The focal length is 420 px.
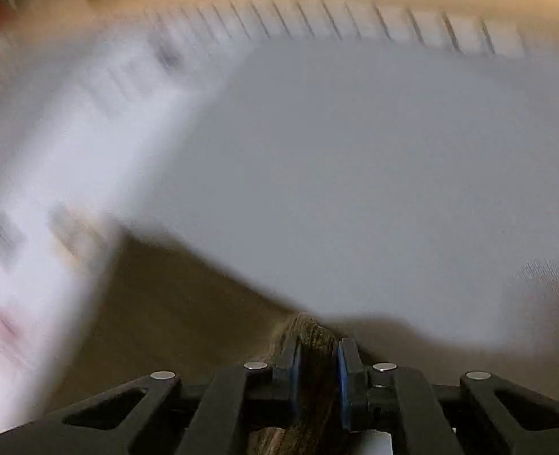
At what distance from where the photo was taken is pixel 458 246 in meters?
0.22

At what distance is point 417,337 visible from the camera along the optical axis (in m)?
0.21

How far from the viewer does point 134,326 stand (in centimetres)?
29.9

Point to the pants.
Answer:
(312,351)

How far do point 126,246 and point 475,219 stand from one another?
0.27 meters

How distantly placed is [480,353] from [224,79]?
1.124 feet

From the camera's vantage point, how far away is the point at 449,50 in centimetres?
30.1

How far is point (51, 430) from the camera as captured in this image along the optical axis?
0.06m

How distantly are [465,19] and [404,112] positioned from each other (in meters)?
0.11

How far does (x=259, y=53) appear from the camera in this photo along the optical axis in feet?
1.33

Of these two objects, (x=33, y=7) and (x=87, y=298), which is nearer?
(x=87, y=298)

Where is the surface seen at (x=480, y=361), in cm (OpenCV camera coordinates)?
(10.0, 6.7, 18.8)

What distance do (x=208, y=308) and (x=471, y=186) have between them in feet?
0.61

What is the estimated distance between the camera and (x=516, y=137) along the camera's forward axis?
0.24 m

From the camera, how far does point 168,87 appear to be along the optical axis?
0.45 metres

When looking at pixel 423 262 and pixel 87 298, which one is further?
pixel 87 298

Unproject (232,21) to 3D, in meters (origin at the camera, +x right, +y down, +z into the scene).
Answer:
(-0.061, -0.247, 0.470)
